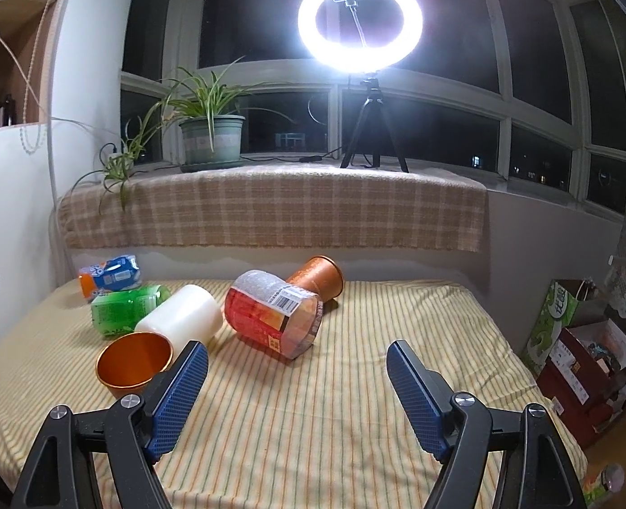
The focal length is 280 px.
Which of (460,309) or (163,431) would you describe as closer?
(163,431)

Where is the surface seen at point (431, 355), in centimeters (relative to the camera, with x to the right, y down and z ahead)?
(14.8, 12.2, 30.5)

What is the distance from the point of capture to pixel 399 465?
0.175 meters

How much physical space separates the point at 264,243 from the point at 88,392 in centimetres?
36.6

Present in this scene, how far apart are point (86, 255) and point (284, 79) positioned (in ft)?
3.233

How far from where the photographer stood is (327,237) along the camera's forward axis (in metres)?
0.477

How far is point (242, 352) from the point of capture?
314mm

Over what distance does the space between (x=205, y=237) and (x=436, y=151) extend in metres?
1.120

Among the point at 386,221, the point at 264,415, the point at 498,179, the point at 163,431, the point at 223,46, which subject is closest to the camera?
the point at 163,431

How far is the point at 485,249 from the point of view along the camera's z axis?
0.490 m

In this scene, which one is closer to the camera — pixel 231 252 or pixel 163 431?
pixel 163 431

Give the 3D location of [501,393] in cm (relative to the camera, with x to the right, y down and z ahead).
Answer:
(21.5, 15.1, 22.9)

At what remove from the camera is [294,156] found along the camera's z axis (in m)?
1.131

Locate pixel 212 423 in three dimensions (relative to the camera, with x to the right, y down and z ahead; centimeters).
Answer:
(-9.3, 15.8, 21.2)

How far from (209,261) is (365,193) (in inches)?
12.11

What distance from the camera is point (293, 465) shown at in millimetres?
178

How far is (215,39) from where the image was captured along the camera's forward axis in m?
0.924

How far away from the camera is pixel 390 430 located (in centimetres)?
21.1

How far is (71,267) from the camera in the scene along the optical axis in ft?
1.605

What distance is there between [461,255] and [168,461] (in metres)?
0.561

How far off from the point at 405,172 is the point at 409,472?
470mm

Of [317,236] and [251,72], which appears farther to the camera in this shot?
[251,72]

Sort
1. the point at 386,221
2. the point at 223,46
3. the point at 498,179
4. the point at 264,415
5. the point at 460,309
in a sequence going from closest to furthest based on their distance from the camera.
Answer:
the point at 264,415, the point at 460,309, the point at 386,221, the point at 223,46, the point at 498,179
